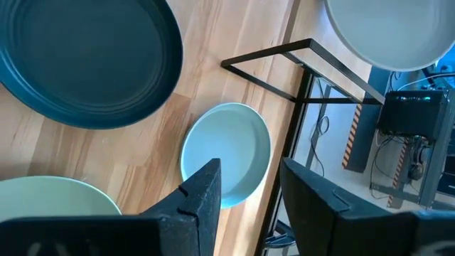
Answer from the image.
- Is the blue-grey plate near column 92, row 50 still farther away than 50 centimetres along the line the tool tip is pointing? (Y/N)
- N
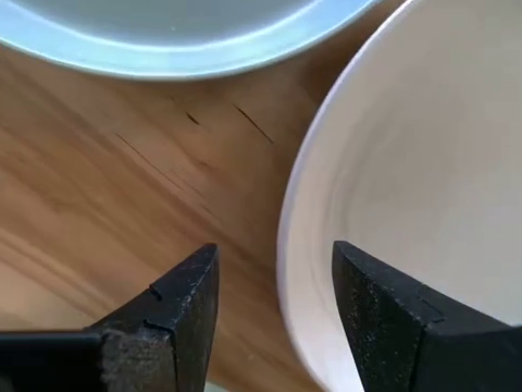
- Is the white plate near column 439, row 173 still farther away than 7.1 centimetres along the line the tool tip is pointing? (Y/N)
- N
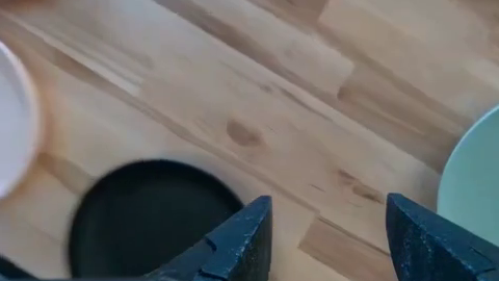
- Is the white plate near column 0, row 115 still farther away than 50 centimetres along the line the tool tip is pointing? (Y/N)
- N
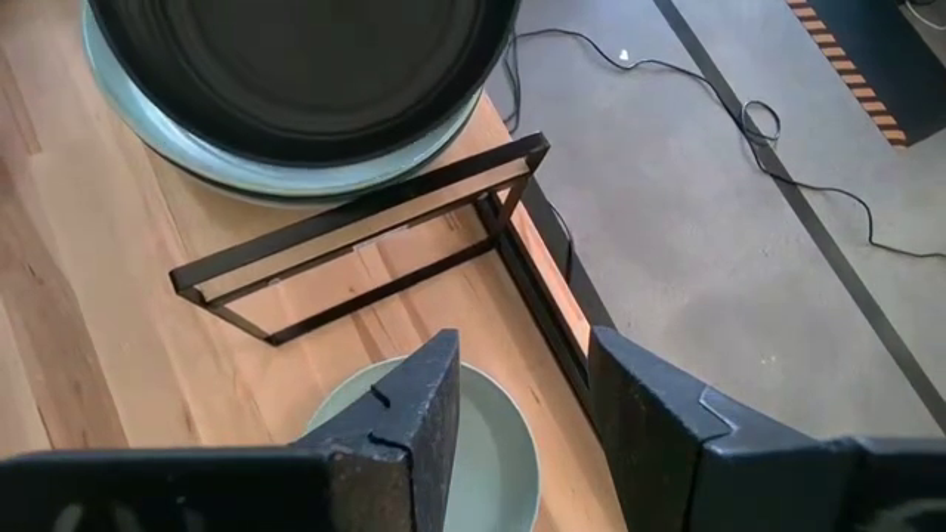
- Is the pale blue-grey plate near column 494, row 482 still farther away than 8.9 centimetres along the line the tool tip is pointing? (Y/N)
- Y
